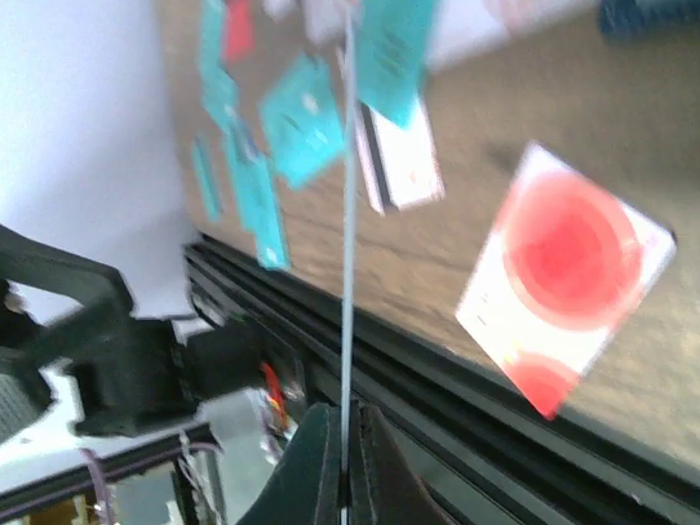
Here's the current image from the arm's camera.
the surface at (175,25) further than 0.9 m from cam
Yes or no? no
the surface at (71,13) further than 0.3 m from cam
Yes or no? yes
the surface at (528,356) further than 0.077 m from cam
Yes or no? yes
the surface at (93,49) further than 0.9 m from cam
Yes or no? no
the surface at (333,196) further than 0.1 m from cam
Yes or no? yes
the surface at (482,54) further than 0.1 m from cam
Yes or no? yes
